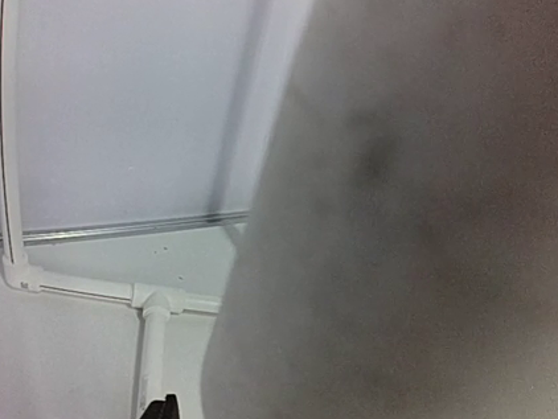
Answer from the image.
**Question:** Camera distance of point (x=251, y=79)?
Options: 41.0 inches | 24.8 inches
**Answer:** 24.8 inches

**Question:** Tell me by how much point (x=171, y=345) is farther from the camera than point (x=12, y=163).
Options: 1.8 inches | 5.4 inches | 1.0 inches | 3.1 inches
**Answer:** 3.1 inches

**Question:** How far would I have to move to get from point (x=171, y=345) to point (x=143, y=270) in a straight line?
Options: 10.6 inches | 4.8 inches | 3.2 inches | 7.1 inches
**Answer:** 4.8 inches

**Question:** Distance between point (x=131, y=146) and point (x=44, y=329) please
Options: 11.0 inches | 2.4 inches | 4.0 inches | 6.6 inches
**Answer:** 11.0 inches

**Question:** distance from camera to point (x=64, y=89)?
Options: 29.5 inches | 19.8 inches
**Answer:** 19.8 inches

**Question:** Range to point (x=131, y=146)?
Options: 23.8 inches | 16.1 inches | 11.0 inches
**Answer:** 23.8 inches

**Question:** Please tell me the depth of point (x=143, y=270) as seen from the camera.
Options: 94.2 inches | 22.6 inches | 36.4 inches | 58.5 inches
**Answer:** 22.6 inches

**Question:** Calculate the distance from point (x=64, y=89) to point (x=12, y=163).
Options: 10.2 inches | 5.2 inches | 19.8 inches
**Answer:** 5.2 inches

